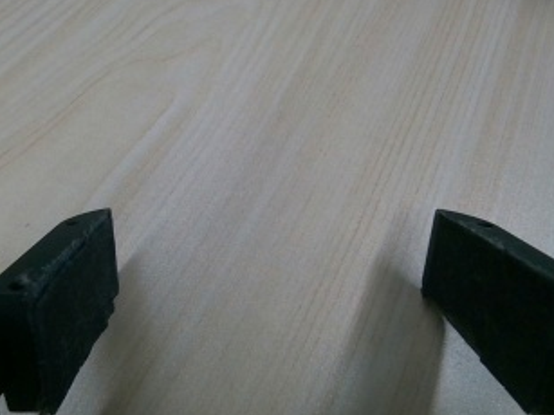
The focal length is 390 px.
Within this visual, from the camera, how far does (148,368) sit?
9.1cm

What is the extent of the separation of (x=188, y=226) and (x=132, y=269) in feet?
0.06

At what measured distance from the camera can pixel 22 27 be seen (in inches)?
5.57

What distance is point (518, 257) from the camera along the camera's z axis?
0.07m

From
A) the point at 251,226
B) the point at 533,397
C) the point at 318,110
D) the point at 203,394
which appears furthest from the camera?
the point at 318,110

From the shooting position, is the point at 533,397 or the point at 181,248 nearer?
the point at 533,397

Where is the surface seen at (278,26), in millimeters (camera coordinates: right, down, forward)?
(0, -71, 154)

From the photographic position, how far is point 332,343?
99mm

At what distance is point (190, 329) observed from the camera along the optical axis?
9.7 cm

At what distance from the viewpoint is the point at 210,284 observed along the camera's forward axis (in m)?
0.10

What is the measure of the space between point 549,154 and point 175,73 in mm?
127

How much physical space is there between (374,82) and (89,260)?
0.11 m

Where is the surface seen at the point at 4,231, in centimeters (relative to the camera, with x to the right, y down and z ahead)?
(-7.7, 0.7, 10.3)

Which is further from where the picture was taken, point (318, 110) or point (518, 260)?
point (318, 110)

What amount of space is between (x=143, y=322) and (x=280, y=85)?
90 millimetres

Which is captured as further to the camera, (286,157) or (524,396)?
(286,157)

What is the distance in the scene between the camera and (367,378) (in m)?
0.10

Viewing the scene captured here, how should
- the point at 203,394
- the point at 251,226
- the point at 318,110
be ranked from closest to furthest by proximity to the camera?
the point at 203,394
the point at 251,226
the point at 318,110

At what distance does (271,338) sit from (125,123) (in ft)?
0.27

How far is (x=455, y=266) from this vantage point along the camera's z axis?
0.09 m

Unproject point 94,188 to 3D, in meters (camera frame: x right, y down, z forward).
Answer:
(-0.055, -0.006, 0.112)

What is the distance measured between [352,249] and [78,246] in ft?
0.23

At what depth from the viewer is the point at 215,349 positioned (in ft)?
0.31
